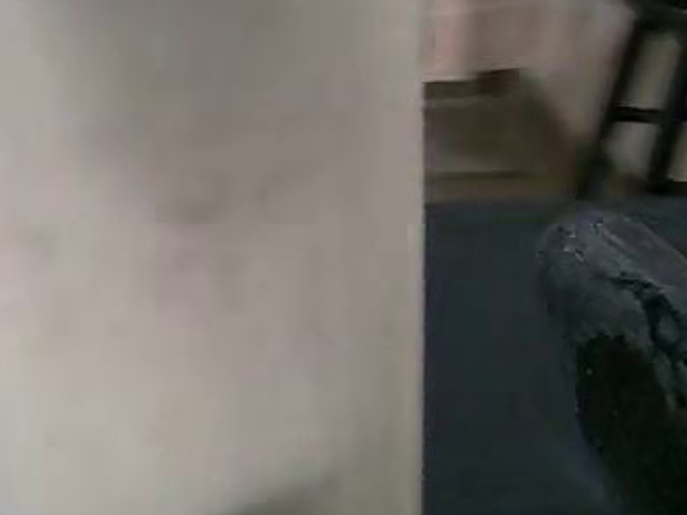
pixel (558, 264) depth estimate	0.090 m
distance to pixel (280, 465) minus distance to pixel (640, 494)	-0.022 m
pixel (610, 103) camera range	0.938 m
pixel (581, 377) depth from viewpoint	0.086 m
